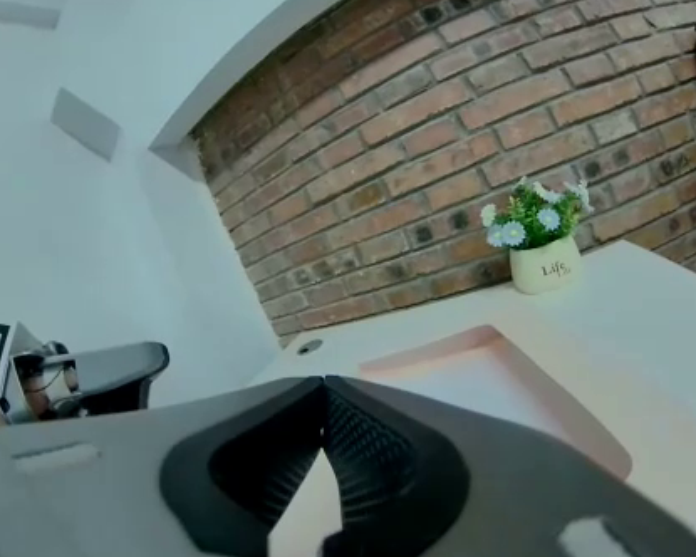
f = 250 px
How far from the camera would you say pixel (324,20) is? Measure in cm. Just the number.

40

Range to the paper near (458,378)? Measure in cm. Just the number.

30

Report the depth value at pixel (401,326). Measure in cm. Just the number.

51

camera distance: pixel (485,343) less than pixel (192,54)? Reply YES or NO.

YES

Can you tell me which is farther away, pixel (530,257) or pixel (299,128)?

pixel (299,128)

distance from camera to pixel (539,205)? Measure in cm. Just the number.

36

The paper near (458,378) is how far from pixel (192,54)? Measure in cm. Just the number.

80

